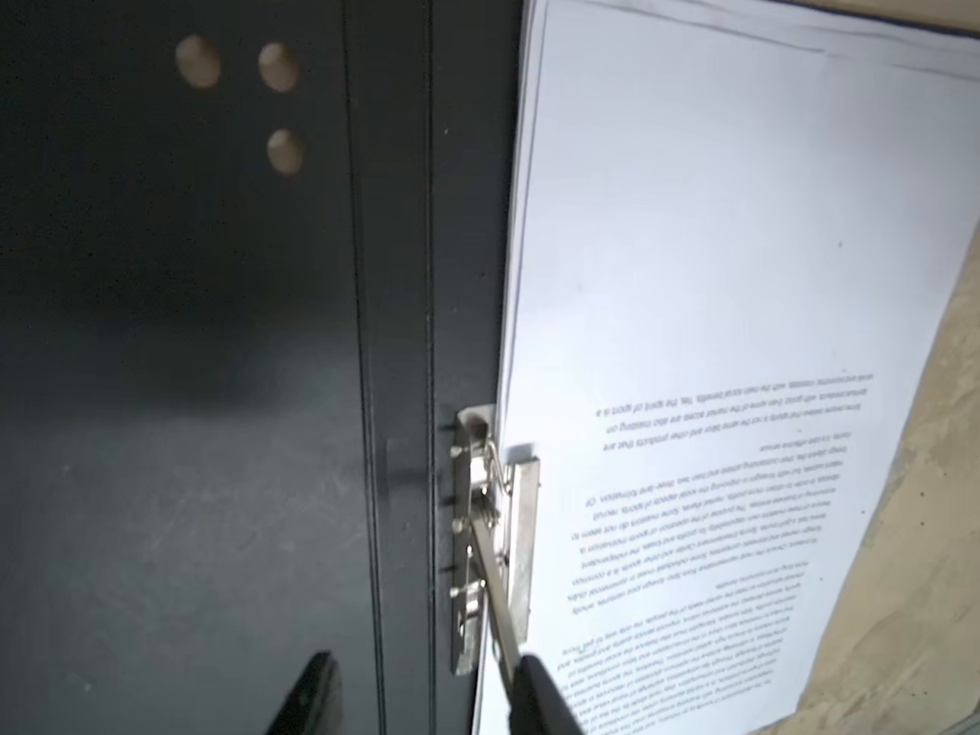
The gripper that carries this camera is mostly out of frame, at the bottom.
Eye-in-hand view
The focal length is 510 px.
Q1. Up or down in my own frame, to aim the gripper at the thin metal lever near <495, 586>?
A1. For pointing at the thin metal lever near <495, 586>, the required vertical shift in the tool frame is down.

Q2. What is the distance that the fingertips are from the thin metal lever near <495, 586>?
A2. The thin metal lever near <495, 586> is 0.071 metres away.

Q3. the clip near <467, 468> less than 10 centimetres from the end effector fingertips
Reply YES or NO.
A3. YES

